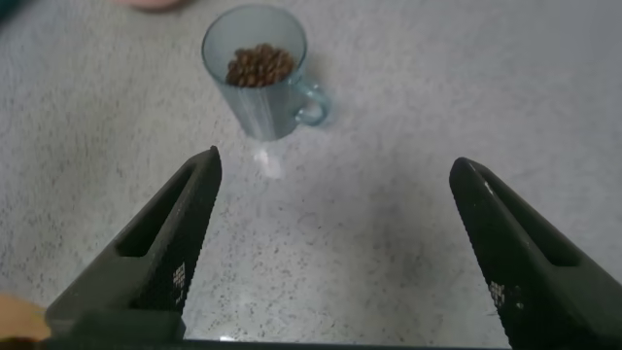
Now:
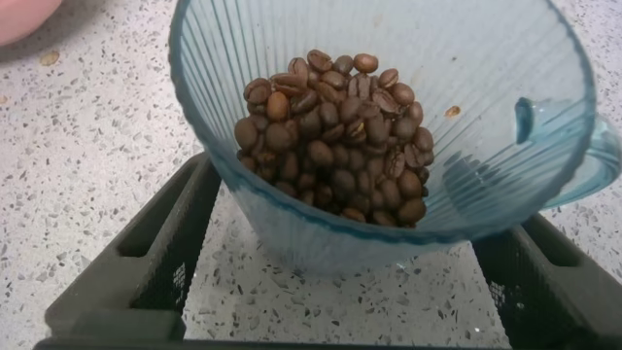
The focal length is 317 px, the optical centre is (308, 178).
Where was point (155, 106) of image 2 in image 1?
hidden
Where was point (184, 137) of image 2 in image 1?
hidden
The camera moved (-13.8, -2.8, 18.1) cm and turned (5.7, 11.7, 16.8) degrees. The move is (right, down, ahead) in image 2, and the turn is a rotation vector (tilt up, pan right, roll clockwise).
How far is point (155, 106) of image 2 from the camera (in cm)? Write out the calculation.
Match in image 1: hidden, so can't triangulate
Estimated depth ≈ 17.9 cm
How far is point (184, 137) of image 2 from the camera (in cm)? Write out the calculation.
Match in image 1: hidden, so can't triangulate
Estimated depth ≈ 17.2 cm
